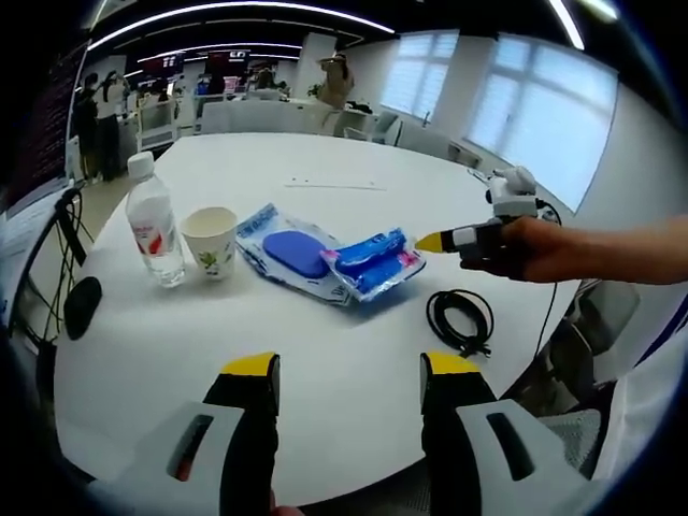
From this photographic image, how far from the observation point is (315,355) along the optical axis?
0.232 metres

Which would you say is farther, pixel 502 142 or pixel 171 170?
pixel 502 142

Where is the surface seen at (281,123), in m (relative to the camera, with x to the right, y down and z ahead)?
(-0.351, -0.676, 0.970)

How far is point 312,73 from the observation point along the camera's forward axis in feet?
13.716

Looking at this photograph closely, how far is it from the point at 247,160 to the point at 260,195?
0.238m

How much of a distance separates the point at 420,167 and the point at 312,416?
104.9 centimetres

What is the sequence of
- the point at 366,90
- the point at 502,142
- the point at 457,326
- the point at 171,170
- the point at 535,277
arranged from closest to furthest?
the point at 535,277
the point at 457,326
the point at 171,170
the point at 502,142
the point at 366,90

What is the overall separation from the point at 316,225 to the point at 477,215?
581 millimetres

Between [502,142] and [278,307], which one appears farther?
[502,142]

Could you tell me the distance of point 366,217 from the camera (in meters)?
0.478

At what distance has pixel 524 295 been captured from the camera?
1.347 ft

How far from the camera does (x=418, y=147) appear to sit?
1579 mm

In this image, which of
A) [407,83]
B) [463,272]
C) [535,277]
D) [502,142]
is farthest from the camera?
[407,83]

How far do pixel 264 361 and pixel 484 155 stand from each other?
9.637ft

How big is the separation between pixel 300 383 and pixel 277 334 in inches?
2.45

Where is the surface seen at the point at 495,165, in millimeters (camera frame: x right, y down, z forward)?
(1671, -1062, 2089)

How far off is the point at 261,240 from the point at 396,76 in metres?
4.473

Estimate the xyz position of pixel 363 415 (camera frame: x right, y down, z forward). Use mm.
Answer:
(13, 160, 190)

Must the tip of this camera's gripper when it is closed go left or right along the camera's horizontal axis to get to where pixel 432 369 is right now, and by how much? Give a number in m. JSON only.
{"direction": "right", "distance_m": 0.040}

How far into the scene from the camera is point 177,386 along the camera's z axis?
15.3cm

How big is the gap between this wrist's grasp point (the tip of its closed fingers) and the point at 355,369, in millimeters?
128

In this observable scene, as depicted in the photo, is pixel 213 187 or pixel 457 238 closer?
pixel 457 238

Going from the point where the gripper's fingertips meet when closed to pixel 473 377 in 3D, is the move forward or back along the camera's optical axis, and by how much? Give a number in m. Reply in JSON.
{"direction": "back", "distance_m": 0.047}

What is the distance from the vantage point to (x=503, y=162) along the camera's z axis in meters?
1.986

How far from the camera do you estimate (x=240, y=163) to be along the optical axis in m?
0.567

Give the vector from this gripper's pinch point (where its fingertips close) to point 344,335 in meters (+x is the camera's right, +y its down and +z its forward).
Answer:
(-0.005, 0.043, 0.135)

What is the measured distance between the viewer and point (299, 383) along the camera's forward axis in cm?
20.2
